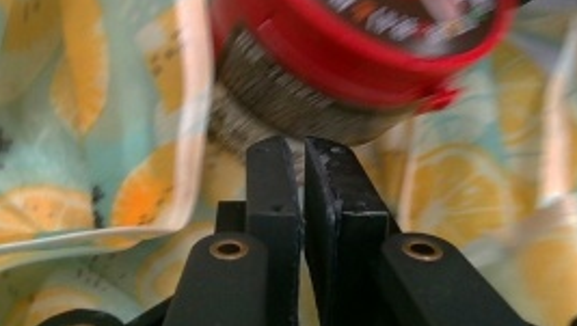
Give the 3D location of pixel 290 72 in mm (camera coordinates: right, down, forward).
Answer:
(0, -19, 99)

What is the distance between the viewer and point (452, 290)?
0.209ft

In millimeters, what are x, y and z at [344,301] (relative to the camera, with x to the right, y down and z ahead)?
(9, 24, 80)

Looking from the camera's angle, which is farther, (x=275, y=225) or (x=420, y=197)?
(x=420, y=197)

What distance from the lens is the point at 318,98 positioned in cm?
10.2

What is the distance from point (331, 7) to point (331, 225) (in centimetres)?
4.0

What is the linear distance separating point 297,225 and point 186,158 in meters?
0.053

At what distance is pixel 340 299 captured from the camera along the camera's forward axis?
0.263ft

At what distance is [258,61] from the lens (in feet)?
0.333

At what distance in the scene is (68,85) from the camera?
0.128 m

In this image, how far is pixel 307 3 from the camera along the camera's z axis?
8.6cm

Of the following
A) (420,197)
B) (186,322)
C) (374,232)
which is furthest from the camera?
(420,197)

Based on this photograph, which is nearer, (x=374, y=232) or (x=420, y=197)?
(x=374, y=232)

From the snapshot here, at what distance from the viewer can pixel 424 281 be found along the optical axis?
0.213 feet

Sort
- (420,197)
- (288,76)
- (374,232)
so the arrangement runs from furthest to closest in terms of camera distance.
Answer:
1. (420,197)
2. (288,76)
3. (374,232)

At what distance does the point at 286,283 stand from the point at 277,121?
44 millimetres

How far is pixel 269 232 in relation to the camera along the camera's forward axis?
0.077m

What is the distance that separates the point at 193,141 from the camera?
0.121 meters

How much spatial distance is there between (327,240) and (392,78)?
0.036m

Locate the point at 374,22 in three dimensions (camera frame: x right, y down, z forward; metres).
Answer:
(0.016, -0.026, 0.089)

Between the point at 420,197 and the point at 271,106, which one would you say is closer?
the point at 271,106

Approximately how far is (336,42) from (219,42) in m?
0.035
